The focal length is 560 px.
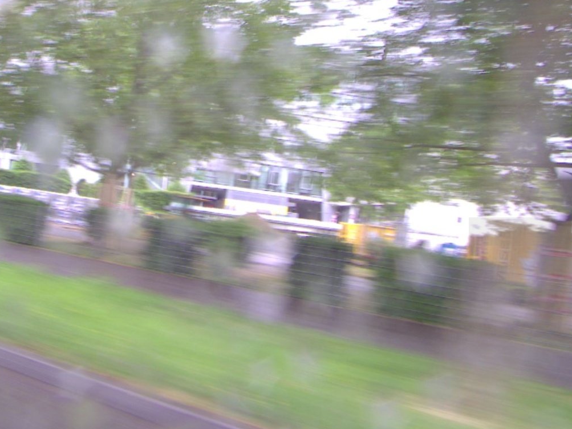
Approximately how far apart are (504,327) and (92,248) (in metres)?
16.8

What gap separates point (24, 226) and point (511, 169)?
16079mm

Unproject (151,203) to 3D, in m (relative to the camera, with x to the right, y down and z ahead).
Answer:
(-11.35, -0.90, 46.36)

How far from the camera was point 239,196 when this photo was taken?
7941 cm

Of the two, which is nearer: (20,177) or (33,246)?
(33,246)

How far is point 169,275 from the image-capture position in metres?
15.0

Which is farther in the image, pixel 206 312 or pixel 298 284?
pixel 298 284

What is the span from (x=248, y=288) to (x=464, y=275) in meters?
5.20

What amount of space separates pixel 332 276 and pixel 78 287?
6.40 meters

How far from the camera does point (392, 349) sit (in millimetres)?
8375

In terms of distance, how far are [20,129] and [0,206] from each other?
2.74 metres

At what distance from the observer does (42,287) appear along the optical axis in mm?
9155

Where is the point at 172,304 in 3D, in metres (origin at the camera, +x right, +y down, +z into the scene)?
(-2.06, 1.59, 10.03)

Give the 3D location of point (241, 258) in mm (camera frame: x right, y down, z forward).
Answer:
(-1189, 1104, 14778)

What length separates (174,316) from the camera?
8914 mm

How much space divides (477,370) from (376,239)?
3187 centimetres

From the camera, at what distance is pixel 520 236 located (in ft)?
18.1

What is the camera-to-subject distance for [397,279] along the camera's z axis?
42.7 feet

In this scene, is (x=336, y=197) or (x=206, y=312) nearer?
(x=206, y=312)

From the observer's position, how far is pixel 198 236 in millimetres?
15633

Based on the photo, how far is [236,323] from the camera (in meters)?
9.22

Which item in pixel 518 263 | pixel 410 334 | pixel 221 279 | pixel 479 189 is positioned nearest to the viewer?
pixel 518 263

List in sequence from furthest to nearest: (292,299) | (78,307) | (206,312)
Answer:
1. (292,299)
2. (206,312)
3. (78,307)
